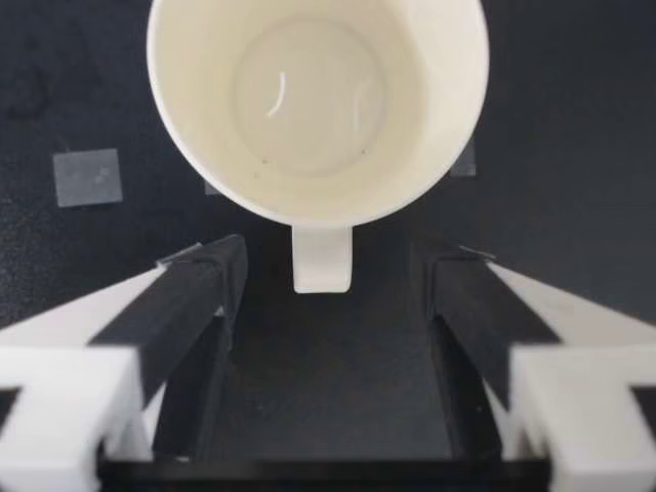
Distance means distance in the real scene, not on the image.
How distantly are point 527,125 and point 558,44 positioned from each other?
3.1 centimetres

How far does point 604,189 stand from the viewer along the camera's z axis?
248 millimetres

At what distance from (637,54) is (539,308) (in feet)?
0.662

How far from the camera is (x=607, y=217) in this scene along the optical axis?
0.817ft

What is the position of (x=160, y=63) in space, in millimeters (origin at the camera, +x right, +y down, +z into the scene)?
(-37, -43, 146)

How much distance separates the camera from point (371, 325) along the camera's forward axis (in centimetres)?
24.8

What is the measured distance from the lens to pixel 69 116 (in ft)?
0.754

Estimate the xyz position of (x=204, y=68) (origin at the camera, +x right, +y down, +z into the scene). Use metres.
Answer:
(-0.034, -0.053, 0.184)

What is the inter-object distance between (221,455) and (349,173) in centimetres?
11.7

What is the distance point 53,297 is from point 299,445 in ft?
0.351

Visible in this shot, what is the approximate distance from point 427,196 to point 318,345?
0.070m

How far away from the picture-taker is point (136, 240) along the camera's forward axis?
23.7 centimetres

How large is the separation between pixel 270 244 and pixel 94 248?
6.3cm

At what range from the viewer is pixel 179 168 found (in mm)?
235

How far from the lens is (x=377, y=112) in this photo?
0.774ft

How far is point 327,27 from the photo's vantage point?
0.760 feet

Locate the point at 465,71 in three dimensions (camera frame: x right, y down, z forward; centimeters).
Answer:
(3.6, -4.7, 16.6)

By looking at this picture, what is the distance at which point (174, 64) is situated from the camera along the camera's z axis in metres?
0.156
